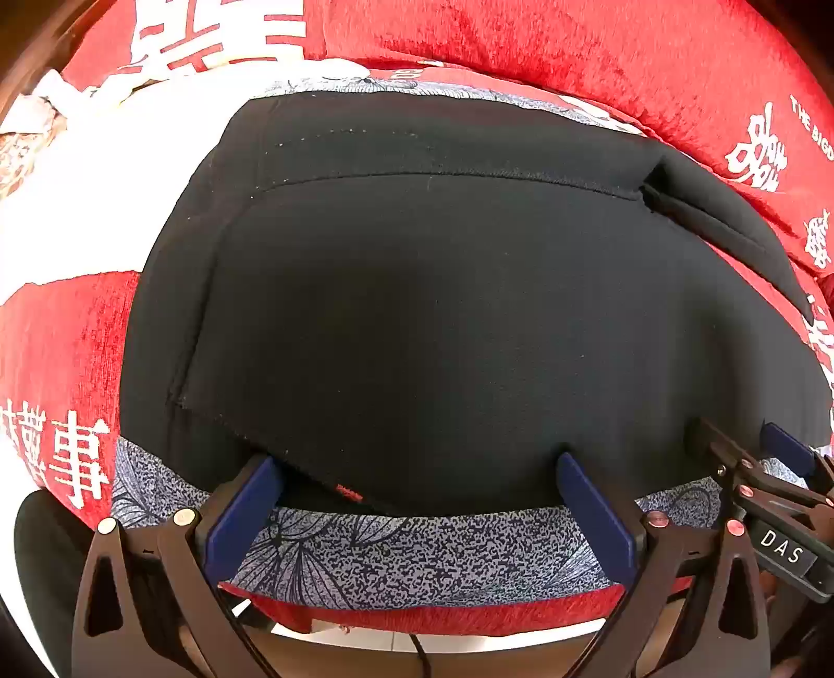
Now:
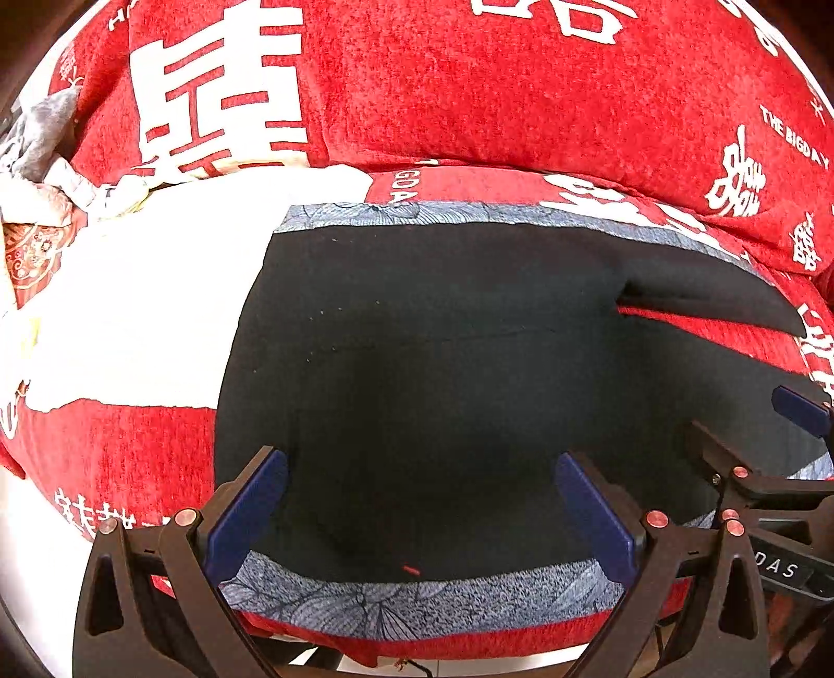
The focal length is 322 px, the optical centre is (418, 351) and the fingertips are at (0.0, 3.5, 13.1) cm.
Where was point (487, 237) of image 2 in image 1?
[494, 108]
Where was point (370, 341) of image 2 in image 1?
[336, 172]
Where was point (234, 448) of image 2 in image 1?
[147, 313]
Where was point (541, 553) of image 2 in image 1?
[547, 486]
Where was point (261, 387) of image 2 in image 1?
[192, 231]
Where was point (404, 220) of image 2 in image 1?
[398, 89]
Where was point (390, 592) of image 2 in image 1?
[316, 527]
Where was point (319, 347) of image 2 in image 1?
[270, 181]
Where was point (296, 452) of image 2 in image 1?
[205, 306]
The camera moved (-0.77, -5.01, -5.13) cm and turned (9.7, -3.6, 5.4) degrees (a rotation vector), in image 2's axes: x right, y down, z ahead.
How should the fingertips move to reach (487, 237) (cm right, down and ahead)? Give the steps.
Match in image 1: (494, 108)
Lens distortion: too large to triangulate
Depth ≈ 25.3 cm
Right of the camera ≈ 5.8 cm
Down from the camera ≈ -9.5 cm
From the fingertips = (right, down, depth) - fingertips = (5.8, -9.5, 25.3) - (0.0, 3.5, 13.1) = (5.8, -13.0, 12.2) cm
Between the fingers? no
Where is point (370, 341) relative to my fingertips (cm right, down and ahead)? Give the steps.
Match in image 1: (336, 172)
Lens distortion: too large to triangulate
Depth ≈ 20.6 cm
Right of the camera = (x - centre x) · depth / focal length = (370 - 418) · 20.6 / 322 = -3.1 cm
Down from the camera = (y - centre y) · depth / focal length = (341 - 351) · 20.6 / 322 = -0.6 cm
From the fingertips = (right, down, depth) - fingertips = (-3.1, -0.6, 20.6) - (0.0, 3.5, 13.1) = (-3.1, -4.1, 7.5) cm
Between the fingers? no
